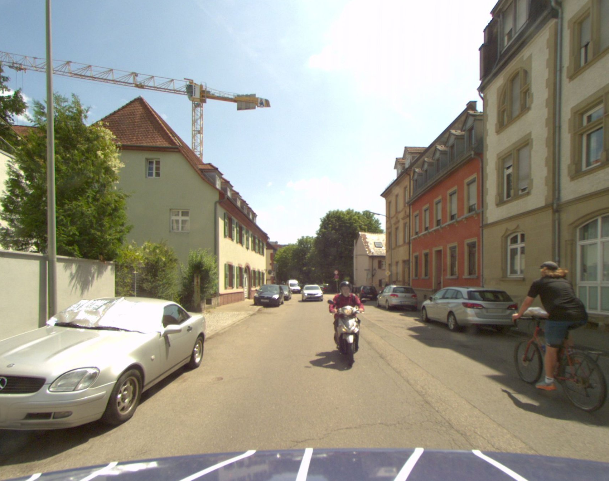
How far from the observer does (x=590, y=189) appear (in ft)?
33.4

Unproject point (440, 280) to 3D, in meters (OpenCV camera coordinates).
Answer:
(9.37, 2.80, 22.15)

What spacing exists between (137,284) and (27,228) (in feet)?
12.9

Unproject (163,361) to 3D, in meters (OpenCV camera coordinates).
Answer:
(-2.00, 1.71, 4.44)

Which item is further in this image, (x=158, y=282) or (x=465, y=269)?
(x=465, y=269)

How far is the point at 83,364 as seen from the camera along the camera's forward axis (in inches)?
137

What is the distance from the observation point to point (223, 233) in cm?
2147

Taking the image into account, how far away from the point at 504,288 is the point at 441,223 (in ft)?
27.1

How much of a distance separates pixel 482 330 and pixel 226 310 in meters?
13.6

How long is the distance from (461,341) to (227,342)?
273 inches

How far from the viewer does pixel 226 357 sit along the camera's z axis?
7.26 meters

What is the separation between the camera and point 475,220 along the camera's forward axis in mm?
16910

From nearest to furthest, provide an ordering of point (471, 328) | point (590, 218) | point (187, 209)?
point (471, 328), point (590, 218), point (187, 209)

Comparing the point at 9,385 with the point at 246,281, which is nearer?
the point at 9,385

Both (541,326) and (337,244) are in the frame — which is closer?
(541,326)

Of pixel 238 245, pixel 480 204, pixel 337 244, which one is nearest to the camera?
pixel 480 204

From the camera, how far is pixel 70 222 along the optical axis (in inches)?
301

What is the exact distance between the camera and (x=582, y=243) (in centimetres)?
1080

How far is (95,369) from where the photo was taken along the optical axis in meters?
3.44

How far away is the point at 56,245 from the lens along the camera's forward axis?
7136mm

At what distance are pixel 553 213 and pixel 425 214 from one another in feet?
44.7

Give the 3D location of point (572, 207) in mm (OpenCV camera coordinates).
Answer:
(8698, -1029, 10712)

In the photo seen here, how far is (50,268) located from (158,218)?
47.2 feet
